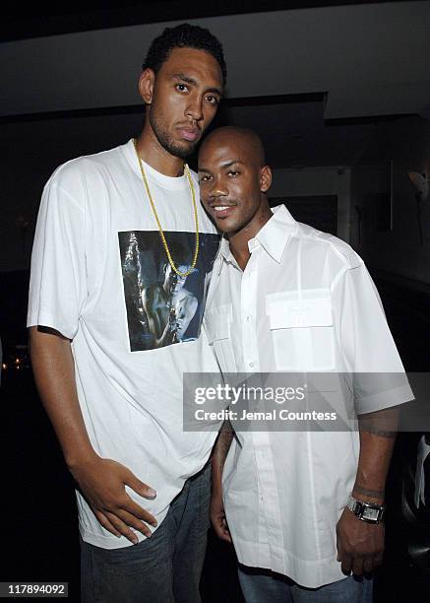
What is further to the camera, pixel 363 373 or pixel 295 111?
pixel 295 111

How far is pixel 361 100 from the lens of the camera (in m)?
4.91

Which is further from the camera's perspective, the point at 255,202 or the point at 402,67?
the point at 402,67

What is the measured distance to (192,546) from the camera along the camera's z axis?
1413 mm

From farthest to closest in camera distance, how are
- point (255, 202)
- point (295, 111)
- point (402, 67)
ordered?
point (295, 111) → point (402, 67) → point (255, 202)

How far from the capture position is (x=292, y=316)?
46.8 inches

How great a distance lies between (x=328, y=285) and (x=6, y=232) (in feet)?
28.6

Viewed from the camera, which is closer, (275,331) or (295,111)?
(275,331)

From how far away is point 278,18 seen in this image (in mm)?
3314

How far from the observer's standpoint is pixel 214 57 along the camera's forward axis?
51.8 inches

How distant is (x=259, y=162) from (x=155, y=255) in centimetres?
42

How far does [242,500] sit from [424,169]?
5807mm

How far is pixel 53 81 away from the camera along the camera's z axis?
14.3ft

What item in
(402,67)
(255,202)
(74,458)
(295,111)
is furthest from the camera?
(295,111)

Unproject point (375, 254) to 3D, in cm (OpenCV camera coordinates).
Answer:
(321, -94, 954)

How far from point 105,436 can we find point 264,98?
572cm

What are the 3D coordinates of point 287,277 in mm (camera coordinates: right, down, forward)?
(186, -62, 1220)

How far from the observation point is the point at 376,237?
30.8 feet

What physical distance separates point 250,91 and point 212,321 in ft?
12.6

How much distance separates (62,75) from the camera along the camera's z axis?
4.23 meters

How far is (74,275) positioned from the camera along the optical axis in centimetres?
108

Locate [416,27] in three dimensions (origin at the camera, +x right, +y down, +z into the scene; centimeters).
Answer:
(143, -194, 338)

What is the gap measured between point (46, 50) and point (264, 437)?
3859 mm
